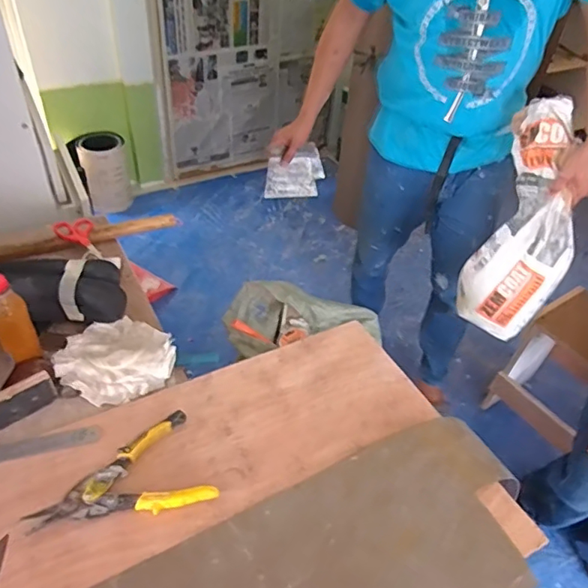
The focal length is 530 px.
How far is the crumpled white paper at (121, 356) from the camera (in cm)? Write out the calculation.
Edge pixels: (51, 362), (175, 362)
Actual size ~ 20.3 cm
Apparent size = 175 - 51 = 124 px
Distance from the camera = focal length * actual size / apparent size = 530 * 20.3 / 124 = 86.8 cm
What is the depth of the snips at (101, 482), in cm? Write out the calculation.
Edge pixels: (21, 519), (218, 490)
Actual size ~ 26.6 cm
Apparent size = sqrt((218 - 21)**2 + (519 - 490)**2) = 199 px
Distance from the camera = focal length * actual size / apparent size = 530 * 26.6 / 199 = 70.8 cm
